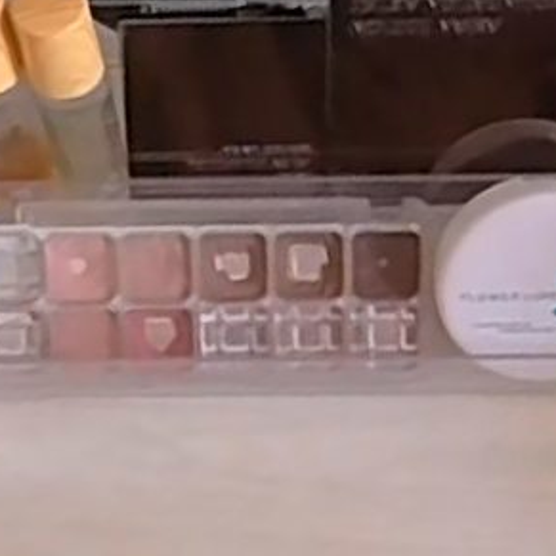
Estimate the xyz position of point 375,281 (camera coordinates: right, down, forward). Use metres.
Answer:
(0.027, 0.001, 0.352)

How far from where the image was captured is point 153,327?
0.36m

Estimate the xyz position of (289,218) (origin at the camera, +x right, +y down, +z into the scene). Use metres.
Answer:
(0.003, -0.016, 0.348)

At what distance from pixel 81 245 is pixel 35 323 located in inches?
1.03

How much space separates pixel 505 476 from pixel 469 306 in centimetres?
4.9

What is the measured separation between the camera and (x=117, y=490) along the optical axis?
0.36m

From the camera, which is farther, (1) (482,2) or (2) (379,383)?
(2) (379,383)

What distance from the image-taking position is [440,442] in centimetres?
35.6

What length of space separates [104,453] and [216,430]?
0.03m

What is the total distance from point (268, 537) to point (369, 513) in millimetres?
28

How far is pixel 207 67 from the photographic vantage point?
630 mm

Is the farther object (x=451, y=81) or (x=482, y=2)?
(x=451, y=81)

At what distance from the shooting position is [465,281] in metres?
0.34

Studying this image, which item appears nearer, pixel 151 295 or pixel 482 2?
pixel 482 2

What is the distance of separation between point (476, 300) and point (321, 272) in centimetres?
4.3

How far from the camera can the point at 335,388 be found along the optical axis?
0.36m

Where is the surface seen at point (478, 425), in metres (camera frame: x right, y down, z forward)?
(0.056, 0.041, 0.358)

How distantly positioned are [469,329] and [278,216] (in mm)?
60

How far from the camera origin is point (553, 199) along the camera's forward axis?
329 mm

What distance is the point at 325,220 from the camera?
1.142 ft

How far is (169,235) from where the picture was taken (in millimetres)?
348
